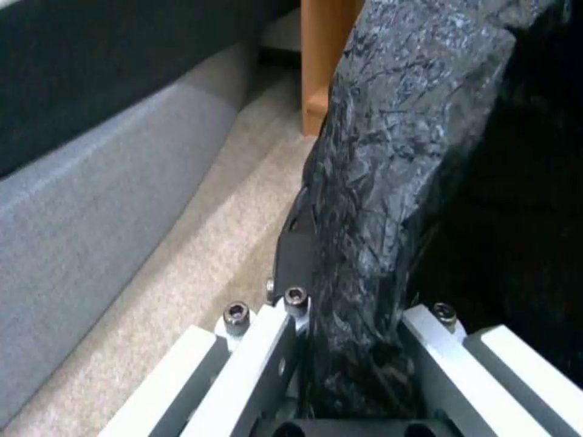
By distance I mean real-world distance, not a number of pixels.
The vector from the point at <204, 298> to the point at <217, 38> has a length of 14.0 inches.
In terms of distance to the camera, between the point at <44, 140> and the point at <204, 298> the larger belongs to the point at <204, 298>.
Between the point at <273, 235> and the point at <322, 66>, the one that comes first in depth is the point at <273, 235>.
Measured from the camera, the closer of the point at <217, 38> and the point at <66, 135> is the point at <66, 135>.
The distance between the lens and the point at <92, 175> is 15.2 inches.
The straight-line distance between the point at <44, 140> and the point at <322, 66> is 22.4 inches.
